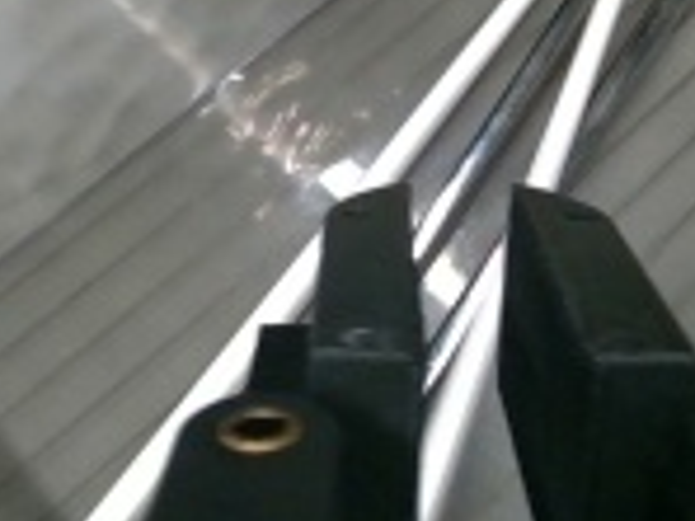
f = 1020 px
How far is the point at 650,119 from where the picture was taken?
21.0 cm
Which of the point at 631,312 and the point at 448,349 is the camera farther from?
the point at 448,349
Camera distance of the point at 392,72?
21.8 cm
